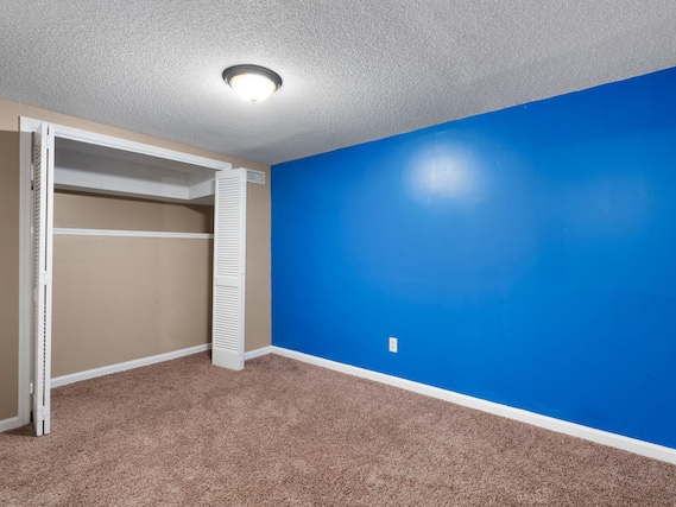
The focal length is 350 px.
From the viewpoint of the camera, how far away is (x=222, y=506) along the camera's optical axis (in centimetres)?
164

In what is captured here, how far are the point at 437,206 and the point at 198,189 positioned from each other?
2.65 metres

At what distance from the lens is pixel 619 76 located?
81.5 inches

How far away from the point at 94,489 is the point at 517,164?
10.4ft

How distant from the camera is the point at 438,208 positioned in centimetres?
289

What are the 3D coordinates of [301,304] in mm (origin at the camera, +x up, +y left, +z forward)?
(-565, 404, 3902)

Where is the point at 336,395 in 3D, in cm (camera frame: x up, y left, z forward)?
(-118, 1, 291)

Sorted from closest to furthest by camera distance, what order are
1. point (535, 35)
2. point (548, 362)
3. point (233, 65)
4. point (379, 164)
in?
point (535, 35) → point (233, 65) → point (548, 362) → point (379, 164)

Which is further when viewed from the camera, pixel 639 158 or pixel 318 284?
pixel 318 284

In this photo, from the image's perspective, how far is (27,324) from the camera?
252 cm

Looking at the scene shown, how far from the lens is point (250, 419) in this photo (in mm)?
2494

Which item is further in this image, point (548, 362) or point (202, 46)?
point (548, 362)

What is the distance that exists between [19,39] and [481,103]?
8.81 feet

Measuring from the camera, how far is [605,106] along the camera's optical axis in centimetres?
217

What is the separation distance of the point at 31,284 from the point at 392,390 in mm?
2858

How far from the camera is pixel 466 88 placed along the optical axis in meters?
2.25

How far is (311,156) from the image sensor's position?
380 centimetres

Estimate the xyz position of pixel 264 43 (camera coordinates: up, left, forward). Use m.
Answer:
(1.06, 0.37, 1.77)

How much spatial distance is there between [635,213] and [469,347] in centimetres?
139

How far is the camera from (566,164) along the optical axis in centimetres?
232

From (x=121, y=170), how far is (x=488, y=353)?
3.76 metres

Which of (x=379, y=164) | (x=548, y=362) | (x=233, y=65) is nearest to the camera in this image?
(x=233, y=65)
